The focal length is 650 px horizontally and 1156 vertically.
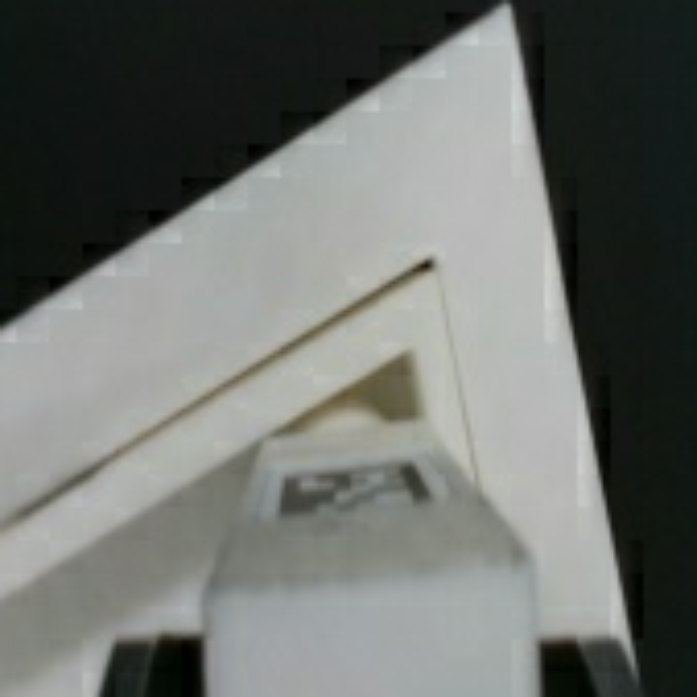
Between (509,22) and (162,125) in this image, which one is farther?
(162,125)

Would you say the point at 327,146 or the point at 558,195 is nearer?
the point at 327,146

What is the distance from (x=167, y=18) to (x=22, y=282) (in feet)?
0.161

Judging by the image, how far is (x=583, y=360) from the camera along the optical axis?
144 millimetres

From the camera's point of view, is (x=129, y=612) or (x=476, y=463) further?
(x=129, y=612)

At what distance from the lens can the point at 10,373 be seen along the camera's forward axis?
12.1 centimetres

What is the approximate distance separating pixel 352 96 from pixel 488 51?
39mm

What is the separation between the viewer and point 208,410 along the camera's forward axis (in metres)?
0.120

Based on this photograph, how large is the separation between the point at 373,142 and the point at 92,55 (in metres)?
0.073

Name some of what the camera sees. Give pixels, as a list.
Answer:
- leg [364,616]

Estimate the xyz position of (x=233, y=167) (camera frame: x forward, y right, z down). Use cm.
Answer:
(14.6, -2.6, -2.3)

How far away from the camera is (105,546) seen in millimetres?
151

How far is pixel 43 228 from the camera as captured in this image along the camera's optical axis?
0.492 feet

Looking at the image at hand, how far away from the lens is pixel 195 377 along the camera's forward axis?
0.119 metres

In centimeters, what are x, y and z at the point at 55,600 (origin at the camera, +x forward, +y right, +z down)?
(15.2, -6.9, 3.3)

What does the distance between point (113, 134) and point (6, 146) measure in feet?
0.085

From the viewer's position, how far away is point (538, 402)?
0.116 metres

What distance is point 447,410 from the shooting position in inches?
4.62
